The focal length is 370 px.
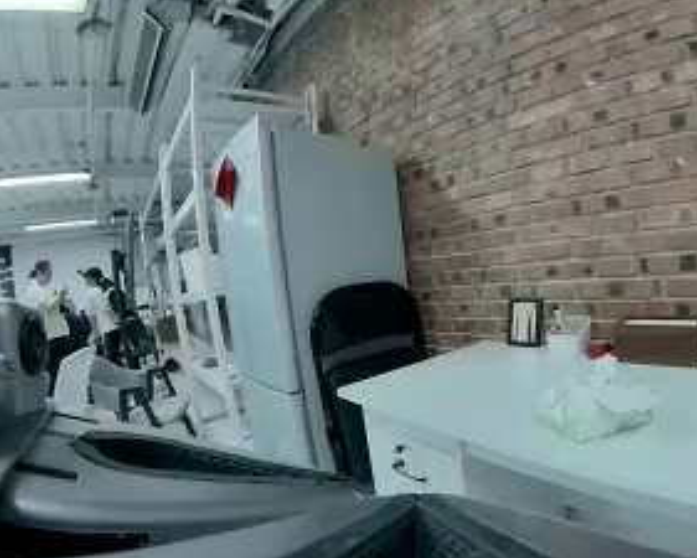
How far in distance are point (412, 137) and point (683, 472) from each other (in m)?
1.362

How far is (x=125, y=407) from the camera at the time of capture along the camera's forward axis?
5.739ft

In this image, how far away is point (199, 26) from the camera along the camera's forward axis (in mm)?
2006

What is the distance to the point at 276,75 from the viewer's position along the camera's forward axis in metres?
2.389

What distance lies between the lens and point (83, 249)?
4309 millimetres

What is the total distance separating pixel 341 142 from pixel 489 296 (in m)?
0.722

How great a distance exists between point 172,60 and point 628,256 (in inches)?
112.38

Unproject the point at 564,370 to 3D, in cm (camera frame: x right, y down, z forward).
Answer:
(49.2, 20.8, 74.8)

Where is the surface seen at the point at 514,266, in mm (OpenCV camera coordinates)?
(510, -46, 1083)

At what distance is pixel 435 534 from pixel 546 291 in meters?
1.067

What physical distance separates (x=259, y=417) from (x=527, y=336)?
1.010 m

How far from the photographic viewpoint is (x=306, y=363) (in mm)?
1124

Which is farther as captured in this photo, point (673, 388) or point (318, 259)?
point (318, 259)

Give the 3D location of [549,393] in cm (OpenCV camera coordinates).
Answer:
(30.7, 17.5, 50.4)

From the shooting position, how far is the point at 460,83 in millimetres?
1193

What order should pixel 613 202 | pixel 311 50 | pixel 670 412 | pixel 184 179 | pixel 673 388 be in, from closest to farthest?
1. pixel 670 412
2. pixel 673 388
3. pixel 613 202
4. pixel 311 50
5. pixel 184 179

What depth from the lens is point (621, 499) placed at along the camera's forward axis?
313 millimetres

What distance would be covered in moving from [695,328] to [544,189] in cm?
56.8

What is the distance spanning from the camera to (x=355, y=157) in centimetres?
129.3

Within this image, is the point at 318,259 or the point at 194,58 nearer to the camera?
the point at 318,259

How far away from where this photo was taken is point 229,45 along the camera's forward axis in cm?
223.5

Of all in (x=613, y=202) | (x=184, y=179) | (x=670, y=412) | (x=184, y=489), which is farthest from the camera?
(x=184, y=179)

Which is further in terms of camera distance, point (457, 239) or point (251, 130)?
point (457, 239)
